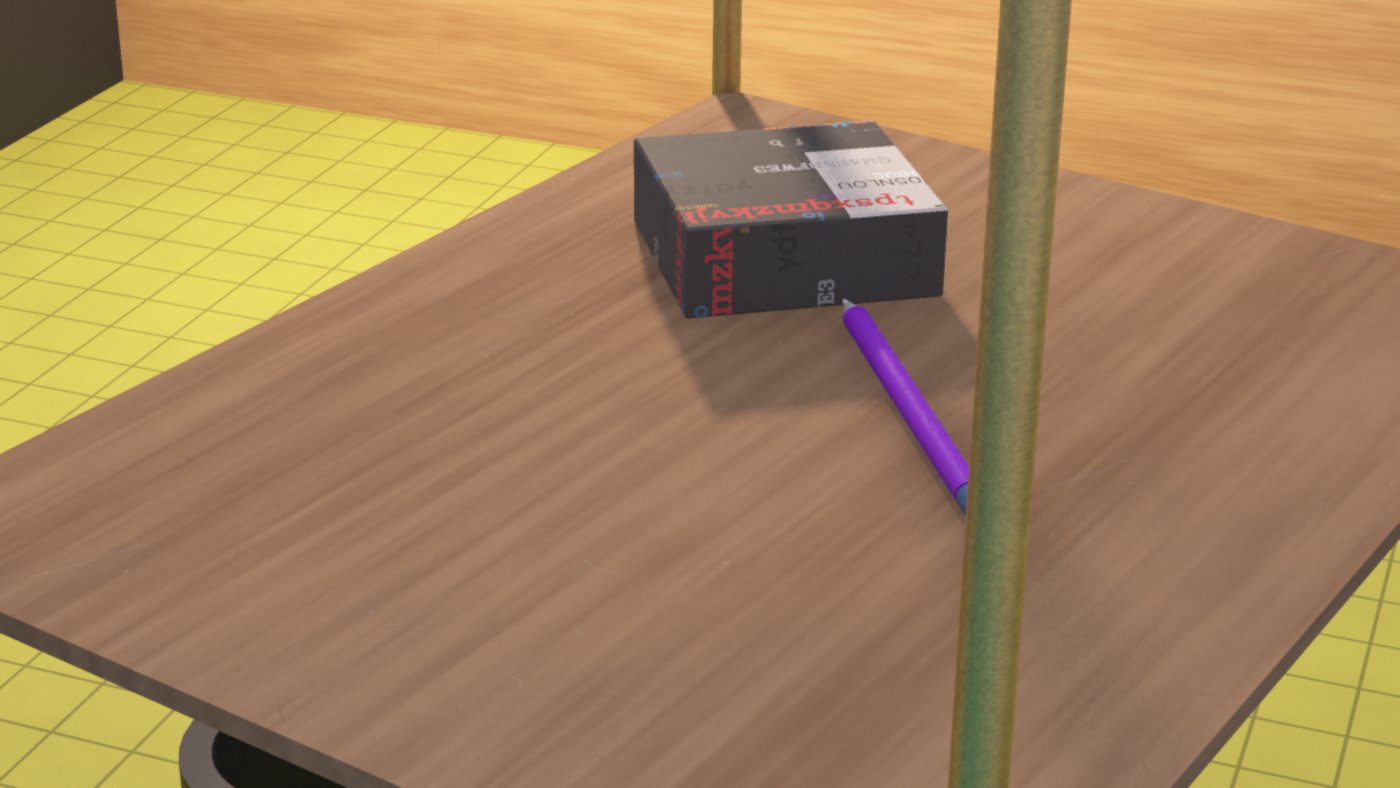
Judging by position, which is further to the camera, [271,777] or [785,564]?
[271,777]

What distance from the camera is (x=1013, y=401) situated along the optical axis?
15.02 inches

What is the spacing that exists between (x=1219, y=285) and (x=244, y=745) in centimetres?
42.2

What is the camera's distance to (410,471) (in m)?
0.628

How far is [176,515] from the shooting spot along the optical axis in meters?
0.607

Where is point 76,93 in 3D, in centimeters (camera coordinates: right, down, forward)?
(-41.3, -19.9, 165.1)

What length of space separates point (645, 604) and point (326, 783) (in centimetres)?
43.5

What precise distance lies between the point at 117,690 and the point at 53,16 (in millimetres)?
706

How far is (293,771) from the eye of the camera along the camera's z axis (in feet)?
3.172

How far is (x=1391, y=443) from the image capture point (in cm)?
64.7

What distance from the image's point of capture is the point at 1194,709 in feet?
1.759

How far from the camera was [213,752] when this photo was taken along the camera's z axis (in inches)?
36.22

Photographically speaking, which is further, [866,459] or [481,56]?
[481,56]

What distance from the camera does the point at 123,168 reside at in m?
1.557

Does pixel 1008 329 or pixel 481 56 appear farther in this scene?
pixel 481 56

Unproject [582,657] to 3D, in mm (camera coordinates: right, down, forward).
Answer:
(-26, 58, 552)

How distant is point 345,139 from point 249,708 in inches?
43.52
